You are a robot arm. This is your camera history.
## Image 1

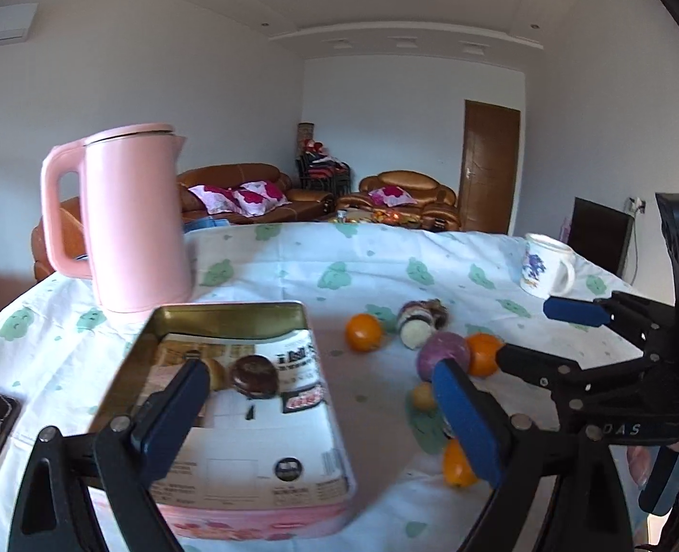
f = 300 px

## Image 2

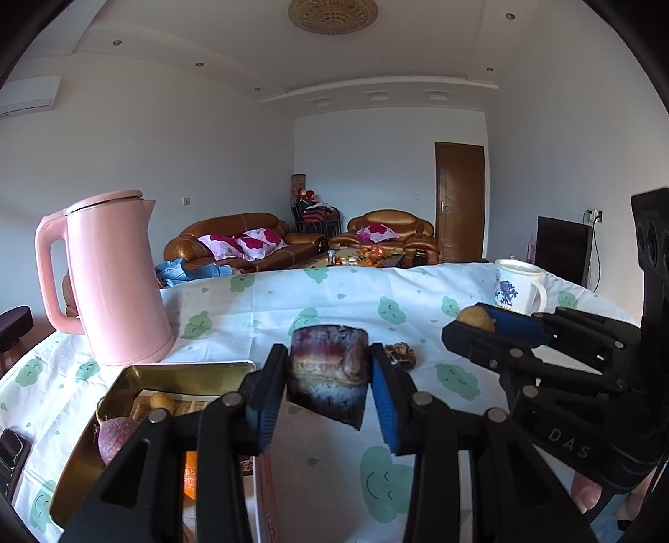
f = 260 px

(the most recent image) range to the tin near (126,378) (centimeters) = 18.6
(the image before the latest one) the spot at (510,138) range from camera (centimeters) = 347.6
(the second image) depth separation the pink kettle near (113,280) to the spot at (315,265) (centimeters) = 188.4
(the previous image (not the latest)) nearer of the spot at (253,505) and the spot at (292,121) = spot at (253,505)
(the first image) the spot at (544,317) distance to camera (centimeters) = 36.1
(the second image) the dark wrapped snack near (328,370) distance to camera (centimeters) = 9.6
